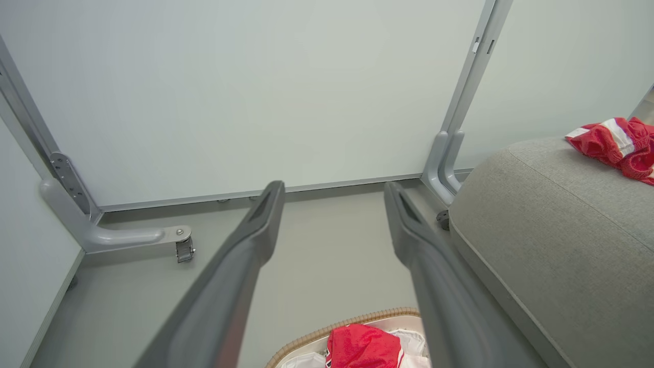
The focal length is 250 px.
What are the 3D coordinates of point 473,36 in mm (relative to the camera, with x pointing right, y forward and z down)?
(380, 630, -412)

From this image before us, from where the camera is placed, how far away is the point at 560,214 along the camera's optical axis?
0.405m

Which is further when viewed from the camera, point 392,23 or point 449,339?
point 392,23

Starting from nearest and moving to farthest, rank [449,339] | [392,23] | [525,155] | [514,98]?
[449,339], [525,155], [392,23], [514,98]

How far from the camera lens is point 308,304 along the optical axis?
578 millimetres

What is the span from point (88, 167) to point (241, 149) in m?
0.374

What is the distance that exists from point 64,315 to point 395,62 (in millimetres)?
971

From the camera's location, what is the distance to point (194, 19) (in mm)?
466

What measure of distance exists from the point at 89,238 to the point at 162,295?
20.8cm

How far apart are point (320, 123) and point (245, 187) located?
0.287 metres

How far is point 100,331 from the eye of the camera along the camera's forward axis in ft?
1.603

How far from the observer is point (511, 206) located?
47.8cm

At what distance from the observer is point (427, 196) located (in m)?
0.906

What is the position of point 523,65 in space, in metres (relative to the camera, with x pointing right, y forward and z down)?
(0.582, 0.713, -0.383)

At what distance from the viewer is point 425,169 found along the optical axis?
868 millimetres

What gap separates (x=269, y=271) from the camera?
2.086 feet

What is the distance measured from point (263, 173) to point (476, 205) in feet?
1.818

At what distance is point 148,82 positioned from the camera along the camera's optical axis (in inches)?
20.06

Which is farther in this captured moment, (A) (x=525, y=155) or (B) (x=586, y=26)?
(B) (x=586, y=26)

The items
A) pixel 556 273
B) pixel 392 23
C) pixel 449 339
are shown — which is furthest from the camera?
pixel 392 23

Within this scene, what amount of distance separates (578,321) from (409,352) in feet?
0.906

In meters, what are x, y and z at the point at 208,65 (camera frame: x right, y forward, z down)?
(-0.257, 0.521, -0.275)
